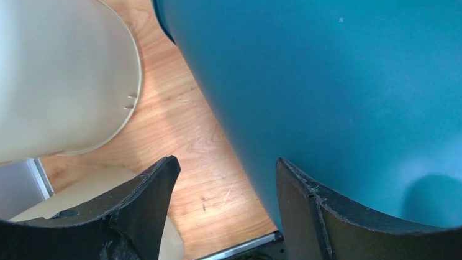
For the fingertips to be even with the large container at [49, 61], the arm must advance 4 in.
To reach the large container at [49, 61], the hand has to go left.
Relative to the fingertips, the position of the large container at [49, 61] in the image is higher.
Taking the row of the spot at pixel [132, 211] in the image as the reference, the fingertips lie above it.
